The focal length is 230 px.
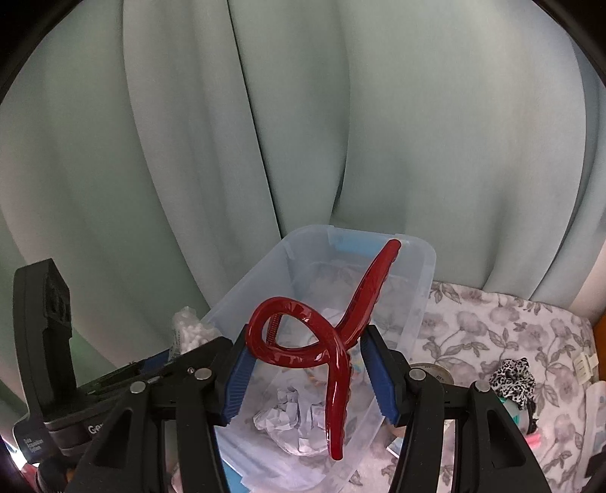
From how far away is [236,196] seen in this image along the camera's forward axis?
1.001ft

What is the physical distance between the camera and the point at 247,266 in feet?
1.22

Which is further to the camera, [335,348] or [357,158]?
[357,158]

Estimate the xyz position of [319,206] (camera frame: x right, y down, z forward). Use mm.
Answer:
(21, -94, 362)

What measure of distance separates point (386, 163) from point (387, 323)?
0.24 m

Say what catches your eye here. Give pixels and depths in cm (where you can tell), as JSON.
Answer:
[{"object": "leopard-print scrunchie", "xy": [511, 379]}, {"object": "tape roll", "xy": [432, 372]}, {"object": "pale green curtain", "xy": [303, 133], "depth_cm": 28.4}, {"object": "floral cloth", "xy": [492, 330], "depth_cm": 28.5}]

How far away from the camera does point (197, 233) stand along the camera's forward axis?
276mm

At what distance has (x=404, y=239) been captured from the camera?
27.2 centimetres

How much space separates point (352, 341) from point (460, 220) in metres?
0.28

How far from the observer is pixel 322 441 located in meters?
0.21

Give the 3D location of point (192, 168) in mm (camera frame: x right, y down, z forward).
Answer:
(-140, -121, 246)

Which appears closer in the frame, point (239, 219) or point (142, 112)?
point (142, 112)

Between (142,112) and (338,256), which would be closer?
(142,112)

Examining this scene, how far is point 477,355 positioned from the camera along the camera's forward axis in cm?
26.7

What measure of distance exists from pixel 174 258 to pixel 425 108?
38.3 centimetres

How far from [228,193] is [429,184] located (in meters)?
0.27

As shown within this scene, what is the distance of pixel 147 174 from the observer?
0.778ft

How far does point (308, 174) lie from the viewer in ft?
1.07
